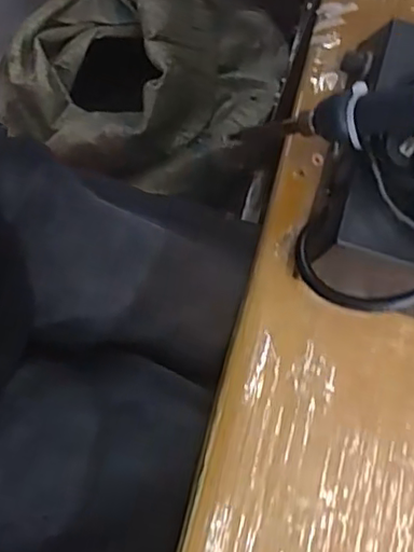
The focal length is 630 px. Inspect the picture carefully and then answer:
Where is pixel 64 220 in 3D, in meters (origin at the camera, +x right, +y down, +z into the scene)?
(-0.109, -0.044, 0.478)

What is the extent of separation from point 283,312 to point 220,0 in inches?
33.27

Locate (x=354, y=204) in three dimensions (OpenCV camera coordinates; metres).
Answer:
(0.064, -0.033, 0.276)

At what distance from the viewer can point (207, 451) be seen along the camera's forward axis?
30.9 centimetres

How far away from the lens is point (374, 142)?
26.0cm

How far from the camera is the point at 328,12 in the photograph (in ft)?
1.144

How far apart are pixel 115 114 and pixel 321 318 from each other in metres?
0.642

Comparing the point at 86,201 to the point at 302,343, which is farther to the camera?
the point at 86,201

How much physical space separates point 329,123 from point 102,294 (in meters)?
0.261

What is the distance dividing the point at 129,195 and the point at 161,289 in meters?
0.086

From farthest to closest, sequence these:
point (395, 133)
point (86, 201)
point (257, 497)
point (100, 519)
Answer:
1. point (86, 201)
2. point (100, 519)
3. point (257, 497)
4. point (395, 133)

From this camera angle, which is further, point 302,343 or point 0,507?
point 0,507

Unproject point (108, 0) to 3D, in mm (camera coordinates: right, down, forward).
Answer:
(-165, -457, 970)

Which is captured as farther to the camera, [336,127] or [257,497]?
[257,497]

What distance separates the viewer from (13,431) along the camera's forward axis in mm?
463

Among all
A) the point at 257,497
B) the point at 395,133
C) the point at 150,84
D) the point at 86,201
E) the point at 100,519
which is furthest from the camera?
the point at 150,84

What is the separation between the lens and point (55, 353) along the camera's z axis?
0.529 m

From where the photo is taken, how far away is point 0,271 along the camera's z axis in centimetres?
48.9

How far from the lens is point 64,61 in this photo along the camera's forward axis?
912 mm

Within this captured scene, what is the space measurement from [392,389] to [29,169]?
31.1 centimetres

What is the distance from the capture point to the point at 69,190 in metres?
0.480

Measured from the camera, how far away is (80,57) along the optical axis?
2.995ft

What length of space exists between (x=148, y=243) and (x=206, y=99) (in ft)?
1.566
